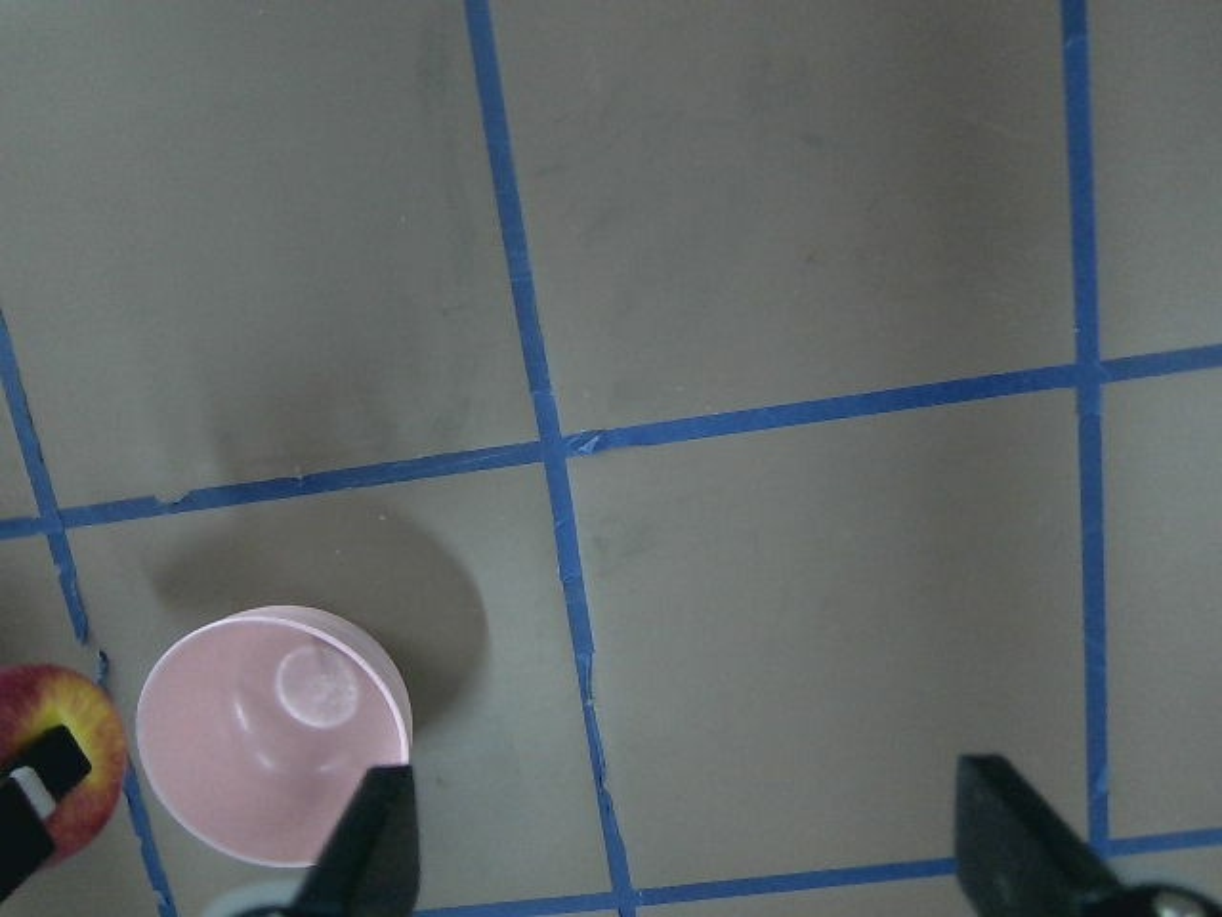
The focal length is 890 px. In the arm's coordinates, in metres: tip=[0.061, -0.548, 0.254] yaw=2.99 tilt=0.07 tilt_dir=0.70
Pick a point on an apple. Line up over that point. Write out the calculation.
Apple: pixel (41, 696)
Spot straight below the gripper: (669, 504)
Error right in the image: about -0.233 m
Error up in the image: about -0.049 m
Image right, in the arm's axes = (cos(yaw), sin(yaw)) = (cos(2.99), sin(2.99)) = (-0.989, 0.151)
Image up, in the arm's axes = (-sin(yaw), cos(yaw)) = (-0.151, -0.989)
Move = error right * image right + error up * image up = -0.233 * (-0.989, 0.151) + (-0.049) * (-0.151, -0.989) = (0.238, 0.013) m
New position = tip + move = (0.061, -0.548) + (0.238, 0.013) = (0.299, -0.535) m
Distance to move = sqrt(0.238^2 + 0.013^2) = 0.238 m
Lined up already (within 0.02 m)? 0.238 >= 0.02, so no
